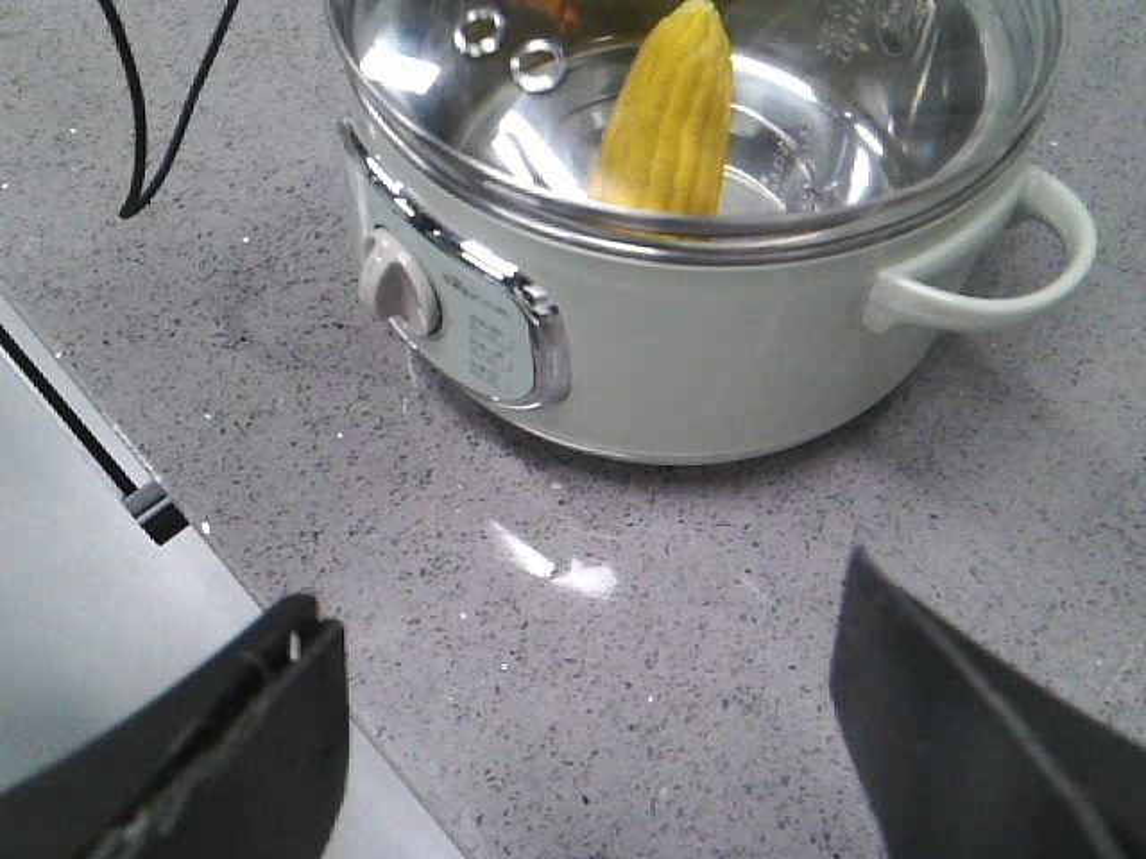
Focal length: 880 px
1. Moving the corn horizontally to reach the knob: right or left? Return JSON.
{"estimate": "left"}
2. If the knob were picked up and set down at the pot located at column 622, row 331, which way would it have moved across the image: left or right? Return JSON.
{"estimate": "right"}
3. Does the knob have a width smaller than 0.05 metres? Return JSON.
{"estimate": true}
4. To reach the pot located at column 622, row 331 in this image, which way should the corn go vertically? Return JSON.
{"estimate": "down"}
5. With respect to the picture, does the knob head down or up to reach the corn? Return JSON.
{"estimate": "up"}
